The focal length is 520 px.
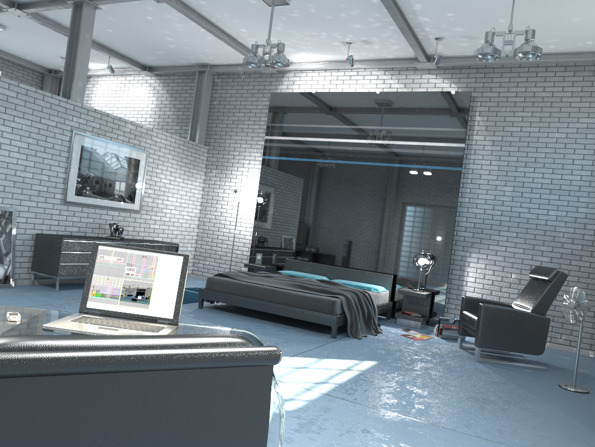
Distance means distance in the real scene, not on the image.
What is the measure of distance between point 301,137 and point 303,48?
4.70ft

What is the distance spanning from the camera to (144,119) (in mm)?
10542

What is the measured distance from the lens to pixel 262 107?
30.5 ft

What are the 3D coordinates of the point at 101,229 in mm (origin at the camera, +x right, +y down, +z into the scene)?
(-2921, 91, 7698)

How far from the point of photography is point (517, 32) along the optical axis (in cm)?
510

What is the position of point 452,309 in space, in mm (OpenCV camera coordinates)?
(2289, 1267, 7618)

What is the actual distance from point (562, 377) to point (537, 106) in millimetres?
3862

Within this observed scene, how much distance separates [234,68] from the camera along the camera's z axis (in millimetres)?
9385

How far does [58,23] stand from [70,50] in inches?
66.8

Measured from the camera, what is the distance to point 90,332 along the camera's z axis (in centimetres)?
167

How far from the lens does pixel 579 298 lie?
15.7 ft

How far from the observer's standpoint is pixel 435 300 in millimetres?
7585

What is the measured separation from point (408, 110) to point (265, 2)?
278cm

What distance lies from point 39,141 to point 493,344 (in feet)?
19.7

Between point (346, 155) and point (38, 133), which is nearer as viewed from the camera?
point (38, 133)

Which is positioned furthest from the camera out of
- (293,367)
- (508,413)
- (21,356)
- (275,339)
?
(275,339)

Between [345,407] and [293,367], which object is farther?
[293,367]

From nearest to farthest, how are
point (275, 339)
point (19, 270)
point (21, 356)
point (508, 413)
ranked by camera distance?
point (21, 356) < point (508, 413) < point (275, 339) < point (19, 270)

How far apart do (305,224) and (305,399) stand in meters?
5.19

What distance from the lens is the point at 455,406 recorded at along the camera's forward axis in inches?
151

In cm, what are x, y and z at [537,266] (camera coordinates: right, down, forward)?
(283, 51, 606)

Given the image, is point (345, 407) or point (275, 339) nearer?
point (345, 407)

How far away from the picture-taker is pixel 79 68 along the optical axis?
7.08 m
